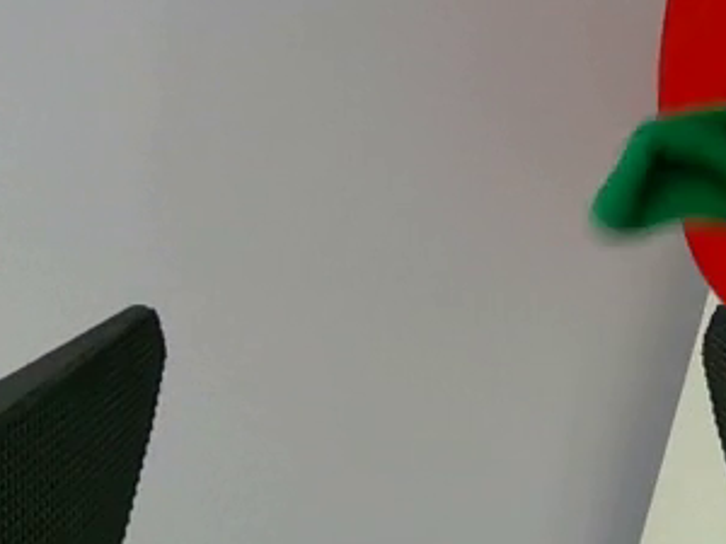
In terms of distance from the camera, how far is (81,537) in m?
0.117

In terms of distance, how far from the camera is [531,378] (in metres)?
0.608

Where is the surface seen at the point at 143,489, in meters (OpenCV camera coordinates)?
(-0.133, 0.133, 0.607)

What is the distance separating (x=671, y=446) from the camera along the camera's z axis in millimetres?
592

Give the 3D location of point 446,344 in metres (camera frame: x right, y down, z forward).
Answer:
(0.053, 0.045, 0.600)

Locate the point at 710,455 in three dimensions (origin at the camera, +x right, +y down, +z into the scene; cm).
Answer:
(20.1, 10.7, 54.0)

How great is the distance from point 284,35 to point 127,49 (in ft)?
0.294

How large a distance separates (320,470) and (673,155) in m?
0.403

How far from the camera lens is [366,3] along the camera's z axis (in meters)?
0.555

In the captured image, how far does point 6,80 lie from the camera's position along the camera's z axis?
0.551 meters

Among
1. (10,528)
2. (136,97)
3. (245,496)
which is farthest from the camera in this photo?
(245,496)

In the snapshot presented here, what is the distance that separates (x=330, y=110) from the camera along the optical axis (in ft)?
1.857

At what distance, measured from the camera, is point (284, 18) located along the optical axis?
21.81 inches

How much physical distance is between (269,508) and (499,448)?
15.0 cm

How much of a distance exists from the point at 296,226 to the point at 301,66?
0.095 m

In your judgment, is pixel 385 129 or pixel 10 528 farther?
pixel 385 129

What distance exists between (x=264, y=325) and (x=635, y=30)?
0.954 ft

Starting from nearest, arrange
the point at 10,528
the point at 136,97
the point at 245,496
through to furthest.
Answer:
the point at 10,528 < the point at 136,97 < the point at 245,496

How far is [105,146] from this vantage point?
56.3cm

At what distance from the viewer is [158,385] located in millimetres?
148

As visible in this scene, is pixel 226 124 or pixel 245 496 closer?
pixel 226 124

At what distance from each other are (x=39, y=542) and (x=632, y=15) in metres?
0.533

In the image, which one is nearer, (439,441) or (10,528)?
(10,528)
